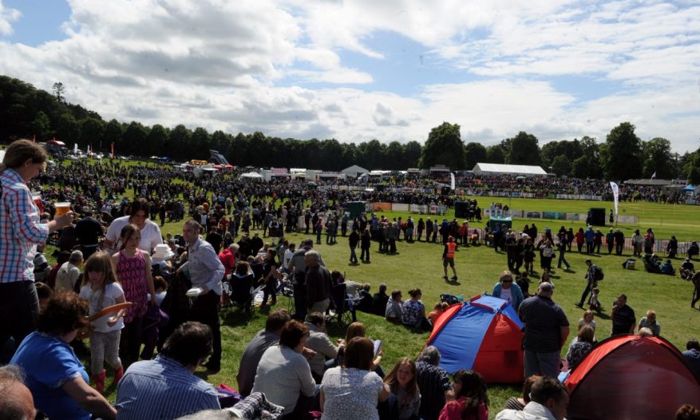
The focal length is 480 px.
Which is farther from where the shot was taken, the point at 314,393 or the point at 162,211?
the point at 162,211

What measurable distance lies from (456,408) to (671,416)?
3990 mm

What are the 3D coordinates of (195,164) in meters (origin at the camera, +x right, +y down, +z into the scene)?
(-22.51, -6.54, 69.88)

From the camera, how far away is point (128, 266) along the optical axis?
528 centimetres

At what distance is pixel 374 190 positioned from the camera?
50.9 metres

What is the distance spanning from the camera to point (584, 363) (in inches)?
277

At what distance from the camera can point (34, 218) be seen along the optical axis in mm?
3528

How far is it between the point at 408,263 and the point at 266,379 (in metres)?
16.4

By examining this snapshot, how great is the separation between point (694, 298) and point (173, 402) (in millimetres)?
16602

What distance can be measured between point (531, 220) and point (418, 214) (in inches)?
332

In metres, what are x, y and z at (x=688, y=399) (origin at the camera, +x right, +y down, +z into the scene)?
(4.42, 2.48, 6.37)

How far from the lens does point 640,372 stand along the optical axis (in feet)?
21.6

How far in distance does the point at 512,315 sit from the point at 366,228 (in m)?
12.5

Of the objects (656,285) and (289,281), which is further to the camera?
(656,285)

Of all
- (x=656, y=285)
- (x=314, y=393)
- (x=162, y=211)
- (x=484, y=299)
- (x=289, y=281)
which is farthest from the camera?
(x=162, y=211)

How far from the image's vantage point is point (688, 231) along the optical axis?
32051 millimetres

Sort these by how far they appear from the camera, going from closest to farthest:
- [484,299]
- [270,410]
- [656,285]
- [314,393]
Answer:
[270,410] < [314,393] < [484,299] < [656,285]

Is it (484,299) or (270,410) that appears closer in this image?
(270,410)

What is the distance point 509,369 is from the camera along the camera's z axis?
8143 millimetres

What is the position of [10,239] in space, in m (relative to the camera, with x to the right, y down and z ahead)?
(-2.49, 0.22, 3.50)

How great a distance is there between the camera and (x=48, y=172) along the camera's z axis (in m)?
43.7

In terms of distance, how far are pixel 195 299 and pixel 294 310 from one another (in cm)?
497

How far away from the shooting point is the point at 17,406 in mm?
1612
